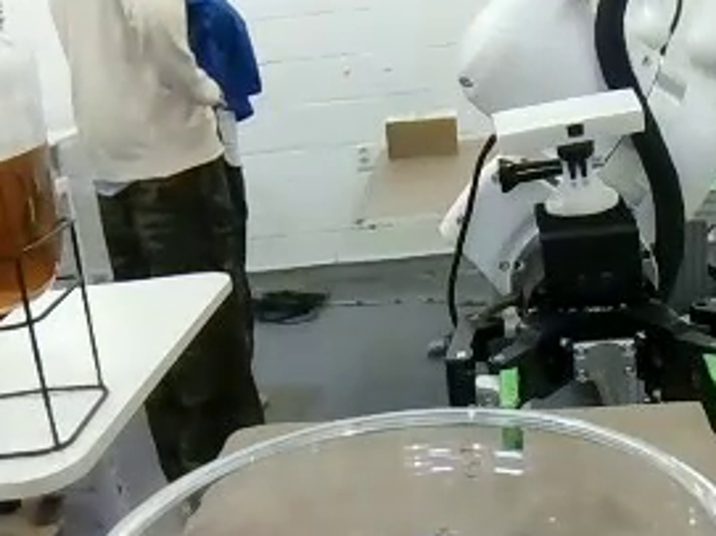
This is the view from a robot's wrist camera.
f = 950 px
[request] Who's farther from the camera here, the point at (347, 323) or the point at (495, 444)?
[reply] point at (347, 323)
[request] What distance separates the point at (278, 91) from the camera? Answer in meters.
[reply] 4.17
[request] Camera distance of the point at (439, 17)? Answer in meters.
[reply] 4.06
